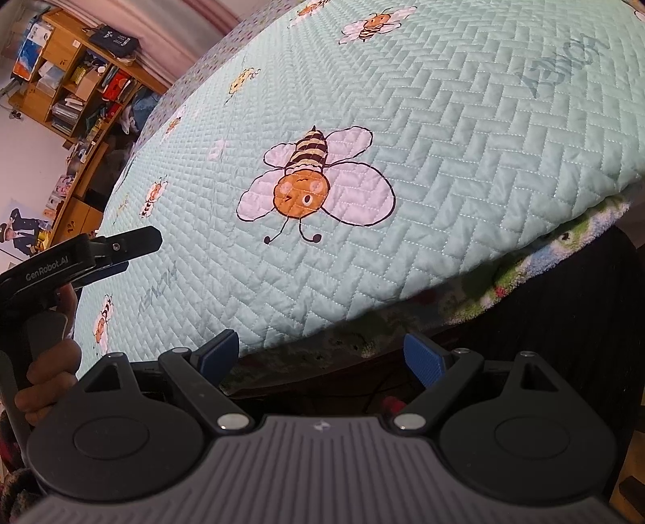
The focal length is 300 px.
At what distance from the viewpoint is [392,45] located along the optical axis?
0.988ft

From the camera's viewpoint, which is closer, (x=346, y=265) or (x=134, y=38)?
(x=346, y=265)

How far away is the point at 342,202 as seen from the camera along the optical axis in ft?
0.823

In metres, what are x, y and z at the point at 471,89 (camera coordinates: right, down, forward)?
(0.129, -0.151, 0.208)

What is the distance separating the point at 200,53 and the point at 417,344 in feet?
8.840

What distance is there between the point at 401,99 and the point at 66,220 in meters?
2.017

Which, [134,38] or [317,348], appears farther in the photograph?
[134,38]

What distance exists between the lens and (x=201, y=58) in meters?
1.309

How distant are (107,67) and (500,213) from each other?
2792mm

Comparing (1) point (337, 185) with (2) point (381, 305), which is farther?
(1) point (337, 185)

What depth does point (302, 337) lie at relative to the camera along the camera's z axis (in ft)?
0.796

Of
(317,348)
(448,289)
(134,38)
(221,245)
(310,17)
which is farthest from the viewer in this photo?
(134,38)

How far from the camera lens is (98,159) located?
1.693m

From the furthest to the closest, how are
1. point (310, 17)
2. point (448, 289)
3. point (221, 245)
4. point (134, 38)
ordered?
point (134, 38) > point (310, 17) > point (221, 245) > point (448, 289)

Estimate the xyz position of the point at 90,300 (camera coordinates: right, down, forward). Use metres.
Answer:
(-0.695, 0.112, 0.694)

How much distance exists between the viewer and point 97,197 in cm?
172.8

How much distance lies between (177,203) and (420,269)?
0.448m

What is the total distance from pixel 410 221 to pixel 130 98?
272.6cm

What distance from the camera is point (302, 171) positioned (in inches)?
11.72

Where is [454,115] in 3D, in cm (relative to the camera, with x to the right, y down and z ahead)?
(10.7, -12.2, 21.2)

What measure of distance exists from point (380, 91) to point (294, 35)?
0.438m

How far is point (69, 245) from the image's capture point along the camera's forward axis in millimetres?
138

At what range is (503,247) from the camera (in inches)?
6.51
